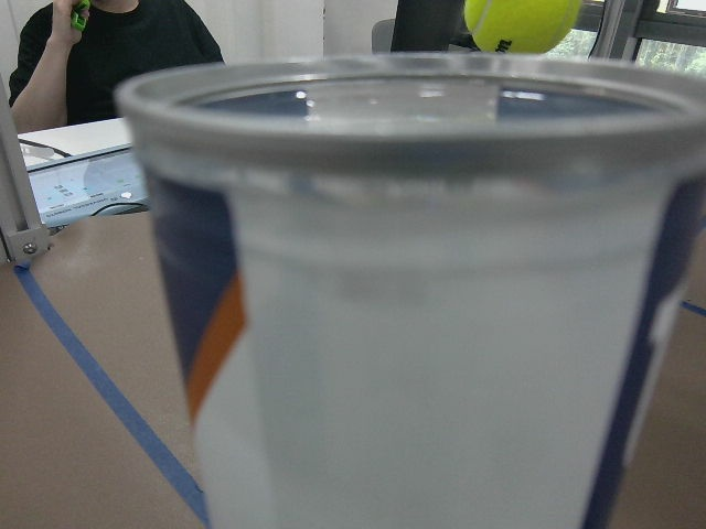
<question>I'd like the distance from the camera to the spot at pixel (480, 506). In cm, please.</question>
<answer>about 12.7 cm</answer>
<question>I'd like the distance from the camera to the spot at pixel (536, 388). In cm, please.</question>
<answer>about 13.1 cm</answer>
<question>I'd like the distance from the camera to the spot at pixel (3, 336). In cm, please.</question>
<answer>about 35.5 cm</answer>
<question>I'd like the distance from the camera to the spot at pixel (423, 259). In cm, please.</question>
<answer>about 11.4 cm</answer>
